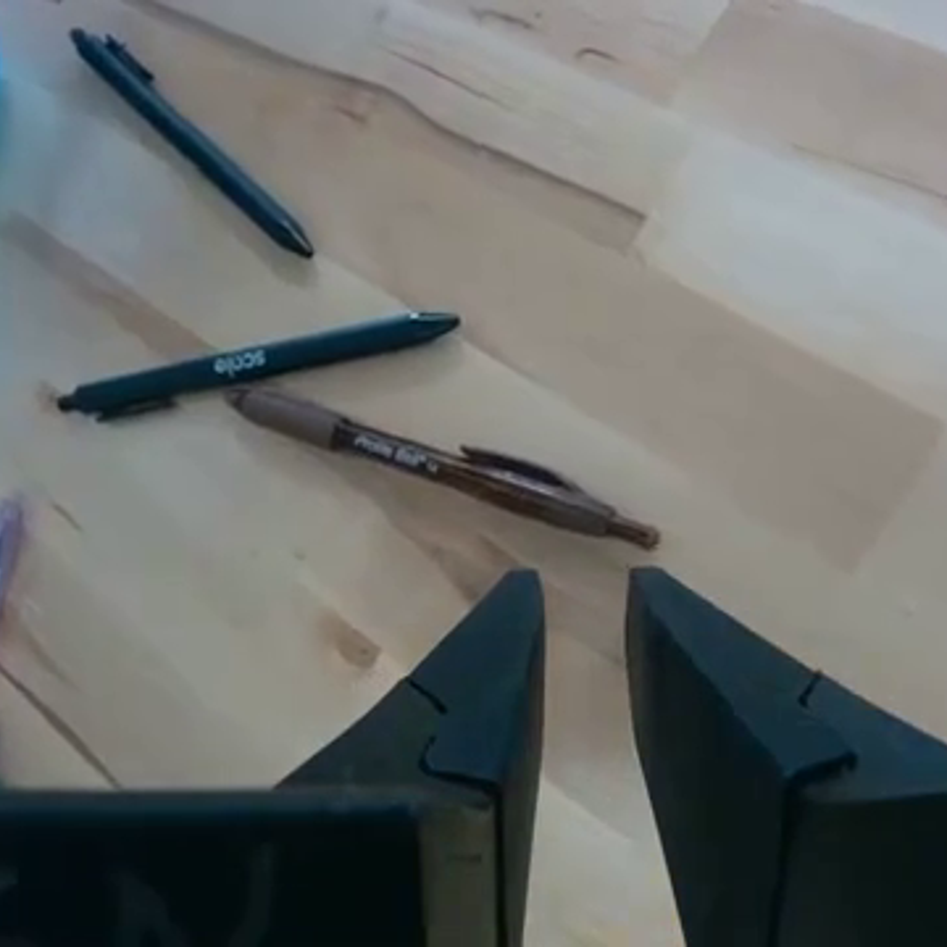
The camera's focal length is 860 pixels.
Prompt: How far must the jaws travel forward to reach the level of the brown pen seen at (x=509, y=482)? A rough figure will do.
Response: ~5 inches

Prompt: How far left or right of the fingertips is the dark pen seen at (x=140, y=393)? A rough figure will do.
Response: 5 inches to the left

Prompt: Determine if the end effector, advanced 20 inches along its pointing direction, would still be short of the dark pen seen at (x=140, y=393). Return a boolean.
Response: false

